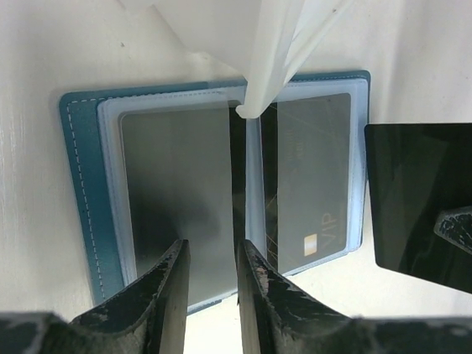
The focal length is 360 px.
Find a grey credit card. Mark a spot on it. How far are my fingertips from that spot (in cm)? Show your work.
Where the fingertips would meet: pixel (212, 247), depth ≈ 14.9 cm
Grey credit card: pixel (306, 123), depth ≈ 16.9 cm
Forward = object depth - fingertip depth = 16.9 - 14.9 = 2.0 cm
Right of the fingertips ≈ 4.4 cm
Down from the fingertips ≈ -5.5 cm
Straight-line distance = √(forward² + right² + down²) = √(2.0² + 4.4² + (-5.5)²) = 7.3 cm
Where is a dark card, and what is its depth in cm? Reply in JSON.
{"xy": [427, 158], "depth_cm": 16.4}
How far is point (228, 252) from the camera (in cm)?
16.4
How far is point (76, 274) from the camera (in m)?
0.142
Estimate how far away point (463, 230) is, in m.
0.159
